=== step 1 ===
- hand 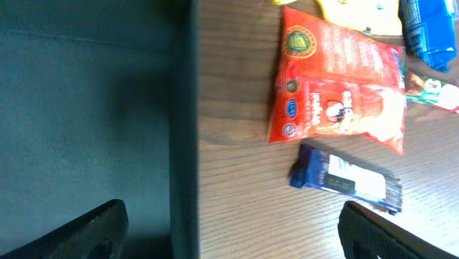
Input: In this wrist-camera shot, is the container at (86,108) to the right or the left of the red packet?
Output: left
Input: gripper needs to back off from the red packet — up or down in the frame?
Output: down
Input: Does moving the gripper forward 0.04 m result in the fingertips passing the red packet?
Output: nope
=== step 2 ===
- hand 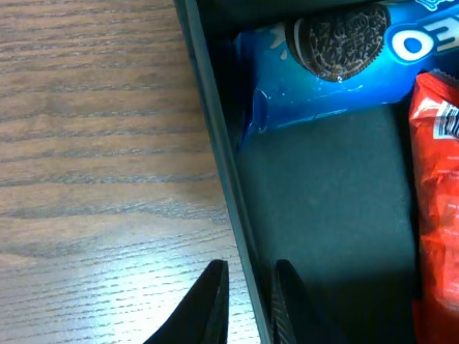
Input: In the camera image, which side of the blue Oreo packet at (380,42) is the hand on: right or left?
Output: left
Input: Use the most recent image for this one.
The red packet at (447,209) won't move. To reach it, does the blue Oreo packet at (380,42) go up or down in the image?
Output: down
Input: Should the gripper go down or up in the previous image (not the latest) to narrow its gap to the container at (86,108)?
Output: up
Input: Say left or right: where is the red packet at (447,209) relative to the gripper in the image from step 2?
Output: right
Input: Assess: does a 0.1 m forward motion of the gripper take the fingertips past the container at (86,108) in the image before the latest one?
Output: yep
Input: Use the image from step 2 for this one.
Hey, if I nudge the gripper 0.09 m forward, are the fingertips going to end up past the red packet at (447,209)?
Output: yep
